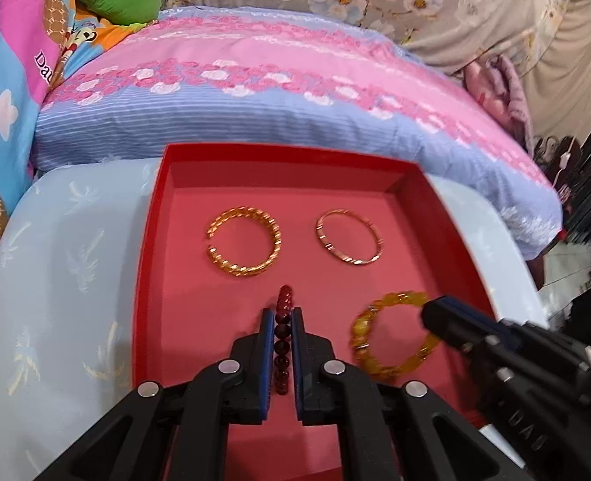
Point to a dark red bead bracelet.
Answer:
(283, 341)

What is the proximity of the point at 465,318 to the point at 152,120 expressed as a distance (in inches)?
13.01

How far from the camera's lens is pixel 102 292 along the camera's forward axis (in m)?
0.151

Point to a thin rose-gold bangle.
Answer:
[349, 237]

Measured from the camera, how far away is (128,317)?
0.486 ft

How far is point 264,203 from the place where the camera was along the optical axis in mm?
229

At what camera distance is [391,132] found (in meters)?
0.321

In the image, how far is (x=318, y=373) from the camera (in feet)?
0.254

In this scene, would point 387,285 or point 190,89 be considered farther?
point 190,89

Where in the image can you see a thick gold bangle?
[244,244]

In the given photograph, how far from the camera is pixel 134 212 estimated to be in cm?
19.6

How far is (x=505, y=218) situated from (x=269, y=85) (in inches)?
20.52

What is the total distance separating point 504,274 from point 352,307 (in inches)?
9.32

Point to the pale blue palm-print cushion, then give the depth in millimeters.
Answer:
[57, 290], 139 millimeters

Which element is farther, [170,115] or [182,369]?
[170,115]

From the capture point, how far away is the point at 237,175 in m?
0.222

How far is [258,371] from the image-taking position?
7.7 centimetres

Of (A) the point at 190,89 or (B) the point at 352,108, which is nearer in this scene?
(A) the point at 190,89

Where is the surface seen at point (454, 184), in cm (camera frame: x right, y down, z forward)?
(24.2, -8.6, 34.5)

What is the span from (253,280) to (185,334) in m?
0.061

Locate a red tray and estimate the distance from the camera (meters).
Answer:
(281, 156), 0.216 meters

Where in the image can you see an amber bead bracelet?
(395, 336)

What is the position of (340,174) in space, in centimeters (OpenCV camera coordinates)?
(4.3, -6.3, 24.5)
